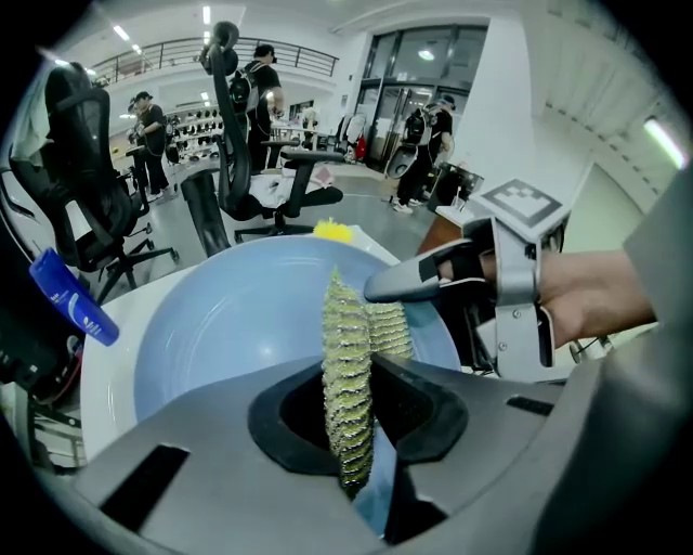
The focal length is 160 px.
Which is closest to the camera between the spot at pixel (356, 178) and the spot at pixel (400, 287)? Format: JSON
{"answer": "spot at pixel (400, 287)"}
depth check: the spot at pixel (305, 178) vs the spot at pixel (445, 176), which is farther
Format: JSON
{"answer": "spot at pixel (445, 176)"}
What is the Euclidean distance between the spot at pixel (400, 287) and the spot at pixel (338, 176)? Use m. Format: JSON
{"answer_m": 3.268}
What's the distance to the spot at pixel (235, 214) from the camera position? Use m. Format: JSON
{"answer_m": 0.614}
What is the distance between the camera and the spot at pixel (235, 274)? Use m. Format: JSON
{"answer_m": 0.136}
